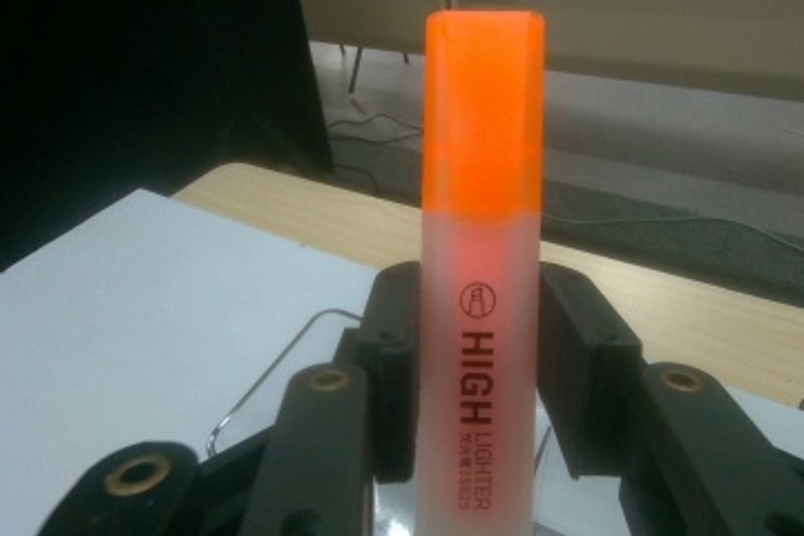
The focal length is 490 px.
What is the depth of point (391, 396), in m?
0.067
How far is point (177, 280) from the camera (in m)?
0.345
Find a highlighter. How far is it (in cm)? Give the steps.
Position in the image: (483, 43)
Endpoints: (422, 272), (536, 275)
Size in the image = sqrt((536 - 422)^2 + (275 - 272)^2) = 114 px
Physical size: about 2.0 cm
Depth = focal length * physical size / size in the image = 490 * 2.0 / 114 = 8.6 cm
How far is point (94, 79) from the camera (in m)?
0.869
